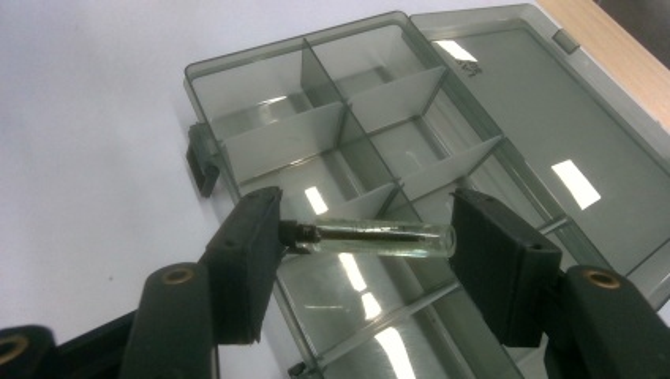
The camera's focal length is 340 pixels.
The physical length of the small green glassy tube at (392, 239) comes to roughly 0.043 m.
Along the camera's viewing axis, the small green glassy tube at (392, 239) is 0.084 m out.
